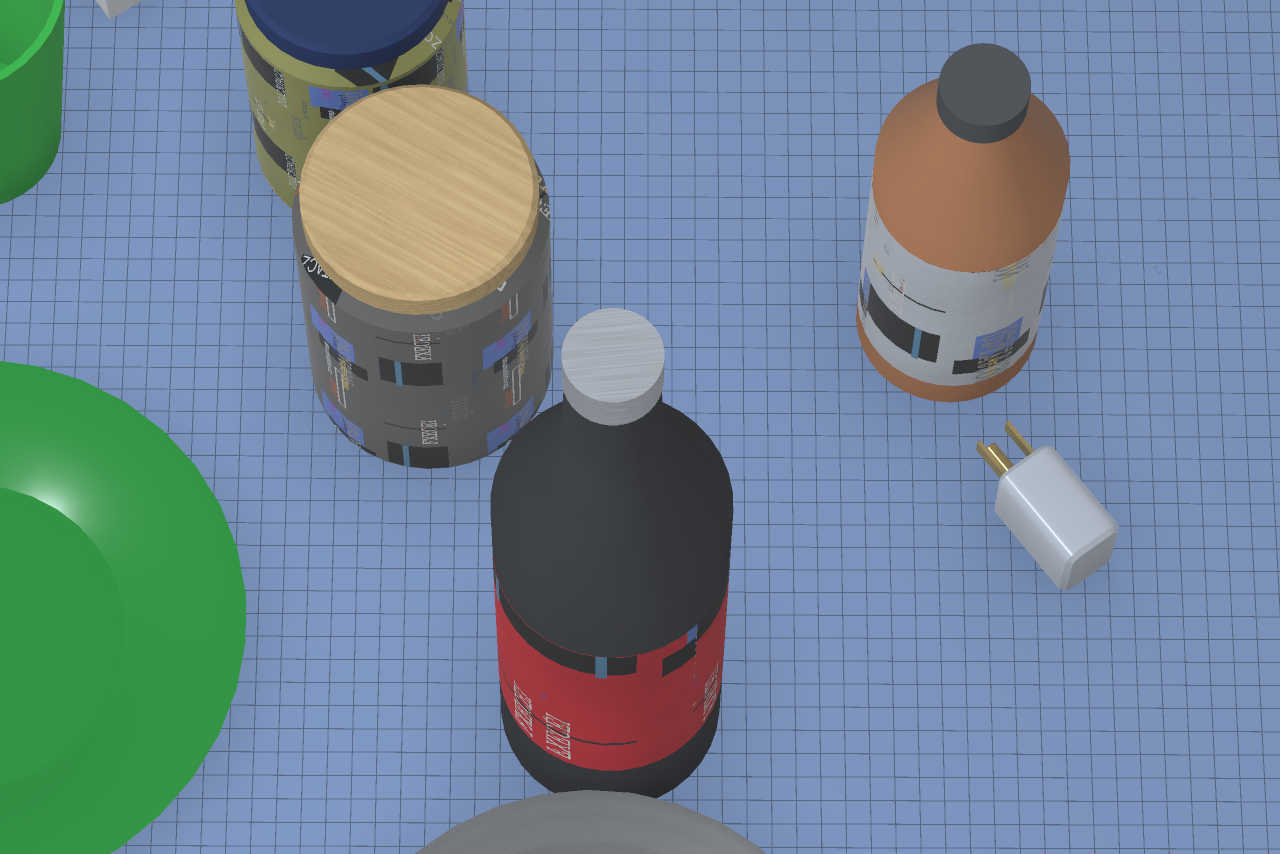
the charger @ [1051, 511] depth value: 6 ft
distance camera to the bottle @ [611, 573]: 5 ft
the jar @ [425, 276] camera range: 5 ft
